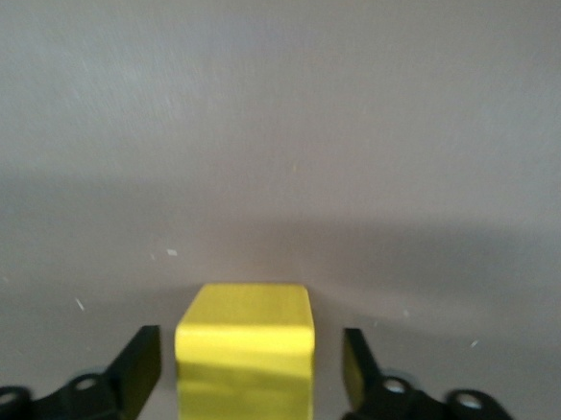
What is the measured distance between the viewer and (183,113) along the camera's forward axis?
0.17 m

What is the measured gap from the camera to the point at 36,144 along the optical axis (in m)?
0.17

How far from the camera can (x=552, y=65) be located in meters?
0.16

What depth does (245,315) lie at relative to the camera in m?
0.14

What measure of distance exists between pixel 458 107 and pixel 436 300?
9.1 centimetres

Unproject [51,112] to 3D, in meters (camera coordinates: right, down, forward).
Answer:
(-0.108, -0.046, 0.173)

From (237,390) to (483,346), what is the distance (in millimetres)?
125

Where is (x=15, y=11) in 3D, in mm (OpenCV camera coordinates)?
(-121, -91, 167)

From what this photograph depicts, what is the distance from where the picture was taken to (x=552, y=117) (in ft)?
0.55

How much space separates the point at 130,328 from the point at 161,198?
68mm

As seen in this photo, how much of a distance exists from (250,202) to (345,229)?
46 mm

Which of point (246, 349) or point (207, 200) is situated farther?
point (207, 200)

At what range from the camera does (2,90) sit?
0.564ft

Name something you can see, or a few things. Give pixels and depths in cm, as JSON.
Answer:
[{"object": "block", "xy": [245, 360], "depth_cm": 12.9}]

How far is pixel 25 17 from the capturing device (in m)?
0.17

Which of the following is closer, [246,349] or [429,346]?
[246,349]

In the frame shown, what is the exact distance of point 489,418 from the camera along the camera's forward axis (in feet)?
0.31
